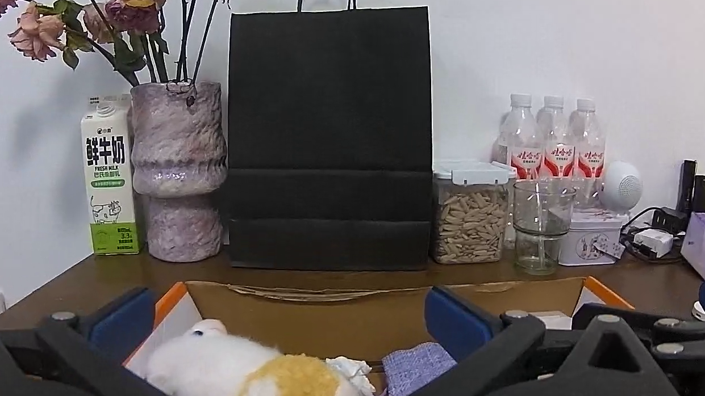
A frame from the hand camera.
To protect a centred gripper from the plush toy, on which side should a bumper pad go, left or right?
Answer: Left.
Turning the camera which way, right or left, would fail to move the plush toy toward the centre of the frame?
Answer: Right.
